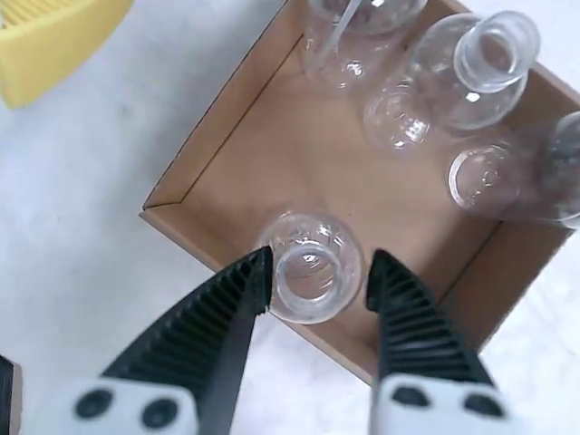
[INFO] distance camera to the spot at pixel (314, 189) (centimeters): 23.3
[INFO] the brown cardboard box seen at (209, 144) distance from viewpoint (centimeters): 20.7
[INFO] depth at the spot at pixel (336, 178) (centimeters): 23.3
